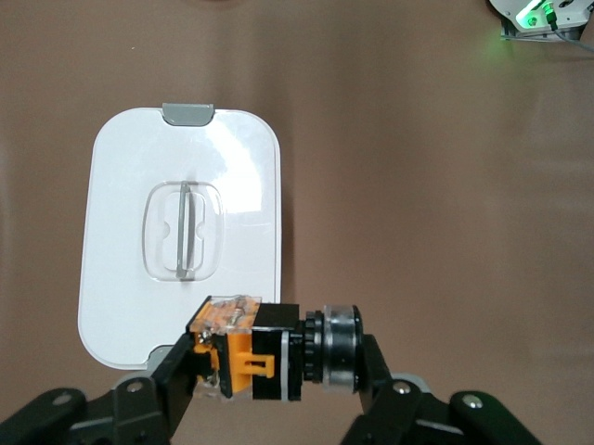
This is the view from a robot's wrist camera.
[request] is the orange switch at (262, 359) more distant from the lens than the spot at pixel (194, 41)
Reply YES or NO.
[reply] NO.
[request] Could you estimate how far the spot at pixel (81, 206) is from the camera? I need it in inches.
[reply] 23.1 inches.
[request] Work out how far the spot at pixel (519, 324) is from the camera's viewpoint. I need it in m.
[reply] 0.612 meters.
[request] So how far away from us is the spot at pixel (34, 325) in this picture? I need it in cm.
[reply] 55.2 centimeters.
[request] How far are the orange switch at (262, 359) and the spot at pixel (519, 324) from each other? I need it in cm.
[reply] 63.2 centimeters.
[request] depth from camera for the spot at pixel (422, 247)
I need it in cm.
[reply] 62.0 centimeters.
